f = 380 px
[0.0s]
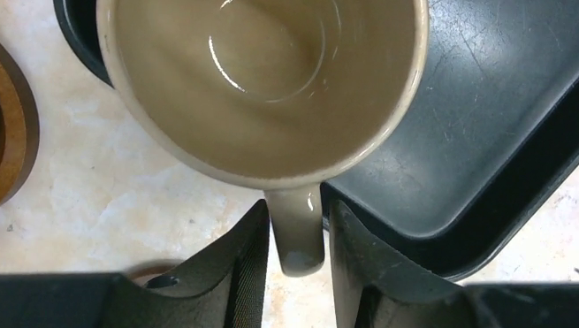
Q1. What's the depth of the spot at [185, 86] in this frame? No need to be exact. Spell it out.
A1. five inches

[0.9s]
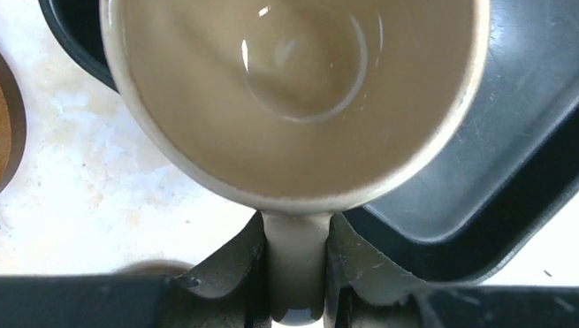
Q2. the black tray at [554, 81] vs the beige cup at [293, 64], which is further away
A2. the black tray

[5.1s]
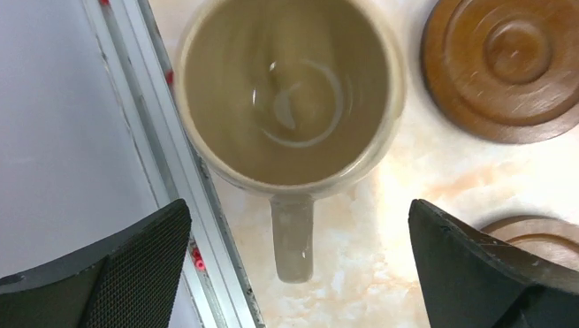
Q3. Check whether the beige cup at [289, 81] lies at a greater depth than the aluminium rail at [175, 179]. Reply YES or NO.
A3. NO

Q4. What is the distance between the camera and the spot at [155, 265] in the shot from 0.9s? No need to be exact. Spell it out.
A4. eight inches

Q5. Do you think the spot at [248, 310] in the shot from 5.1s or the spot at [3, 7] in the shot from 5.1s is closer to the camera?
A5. the spot at [3, 7] in the shot from 5.1s

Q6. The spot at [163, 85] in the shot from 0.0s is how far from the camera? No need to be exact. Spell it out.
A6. five inches

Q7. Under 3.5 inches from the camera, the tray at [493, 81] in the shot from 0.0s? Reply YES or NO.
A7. NO

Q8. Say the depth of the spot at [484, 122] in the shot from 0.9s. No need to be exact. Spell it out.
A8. seven inches

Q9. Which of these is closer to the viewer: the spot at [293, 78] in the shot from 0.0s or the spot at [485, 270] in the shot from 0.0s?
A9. the spot at [293, 78] in the shot from 0.0s

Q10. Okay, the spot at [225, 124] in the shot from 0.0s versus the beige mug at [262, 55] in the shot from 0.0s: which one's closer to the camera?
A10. the spot at [225, 124] in the shot from 0.0s

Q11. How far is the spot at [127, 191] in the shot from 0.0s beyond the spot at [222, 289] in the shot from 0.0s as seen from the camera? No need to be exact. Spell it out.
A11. five inches

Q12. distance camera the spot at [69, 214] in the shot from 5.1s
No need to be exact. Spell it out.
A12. eight inches

